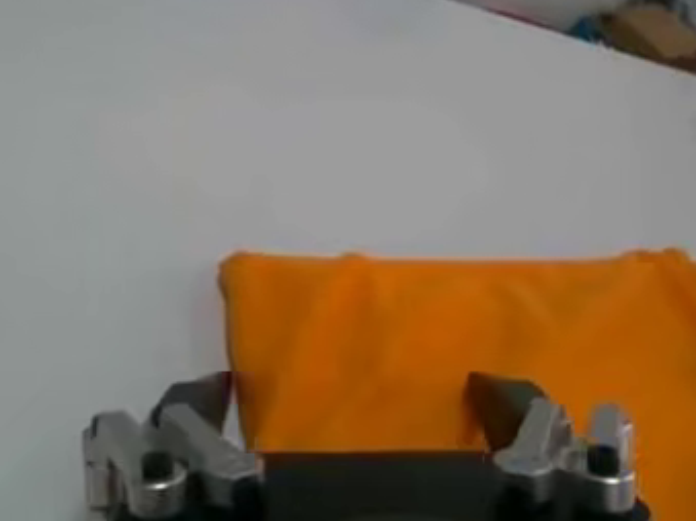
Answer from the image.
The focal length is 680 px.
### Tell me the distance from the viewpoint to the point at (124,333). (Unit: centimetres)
22.8

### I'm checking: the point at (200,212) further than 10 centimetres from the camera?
Yes

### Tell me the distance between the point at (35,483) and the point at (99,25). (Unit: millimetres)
254

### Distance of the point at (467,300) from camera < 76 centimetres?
Yes

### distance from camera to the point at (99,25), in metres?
0.350

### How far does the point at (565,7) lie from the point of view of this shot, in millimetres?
2275

